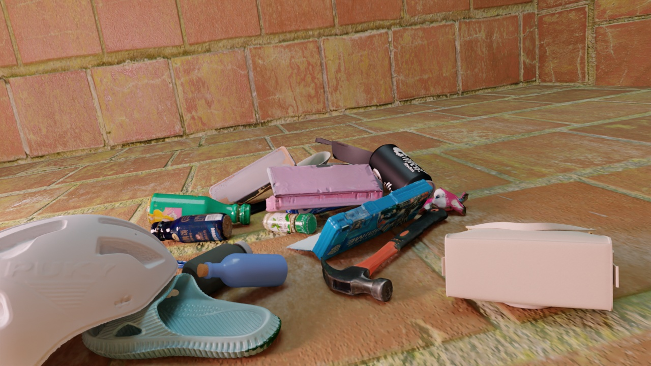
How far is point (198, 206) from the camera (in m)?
0.964
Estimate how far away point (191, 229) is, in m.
0.912
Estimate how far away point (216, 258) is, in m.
0.697
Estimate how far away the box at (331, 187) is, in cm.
96.6
